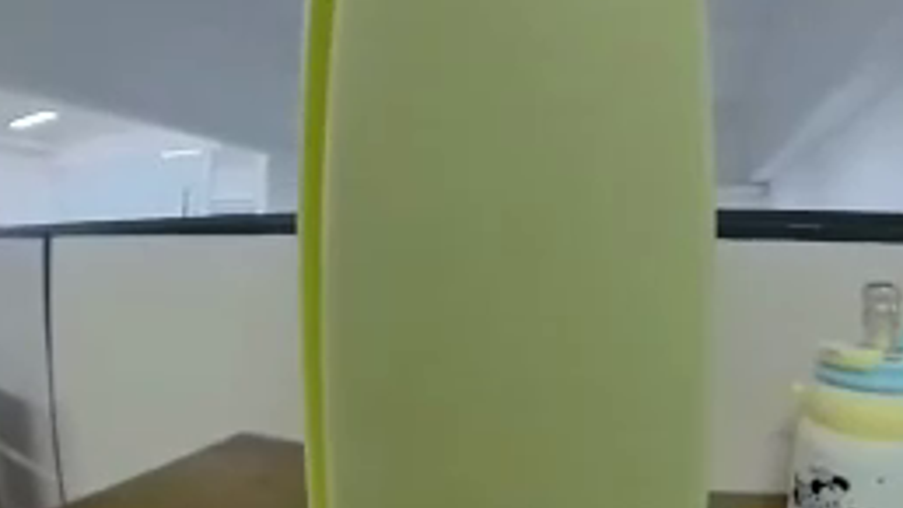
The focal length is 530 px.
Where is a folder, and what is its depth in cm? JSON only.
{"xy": [502, 246], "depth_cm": 6.3}
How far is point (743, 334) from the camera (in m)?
0.486
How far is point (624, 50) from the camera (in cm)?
6.4
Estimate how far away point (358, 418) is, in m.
0.064
